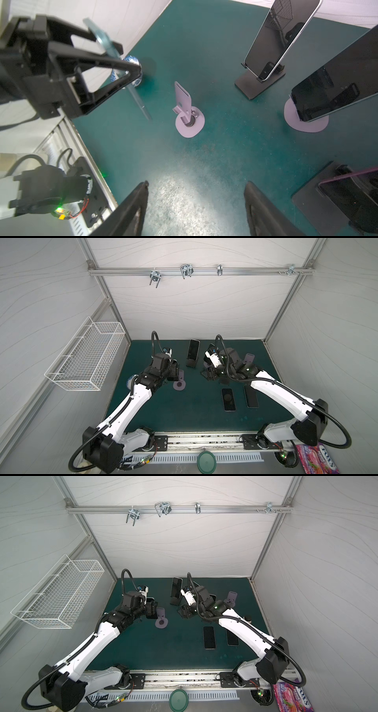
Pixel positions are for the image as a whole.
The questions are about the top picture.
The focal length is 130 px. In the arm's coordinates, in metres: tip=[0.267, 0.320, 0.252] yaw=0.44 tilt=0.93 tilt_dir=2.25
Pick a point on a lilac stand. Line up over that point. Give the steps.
Lilac stand: pixel (184, 102)
Spot straight below the gripper: (225, 180)
Error right in the image ≈ -0.064 m
Error up in the image ≈ 0.147 m
Image right, in the arm's axes = (cos(yaw), sin(yaw)) = (cos(0.44), sin(0.44)) = (0.905, 0.426)
Image up, in the arm's axes = (-sin(yaw), cos(yaw)) = (-0.426, 0.905)
Move = error right × image right + error up × image up = -0.064 × (0.905, 0.426) + 0.147 × (-0.426, 0.905) = (-0.121, 0.106) m
Goal = tip + move = (0.267, 0.320) + (-0.121, 0.106) = (0.146, 0.426) m
Distance to move = √((-0.121)² + 0.106²) = 0.161 m
Lined up to begin with (within 0.02 m)? 0.161 ≥ 0.02, so no
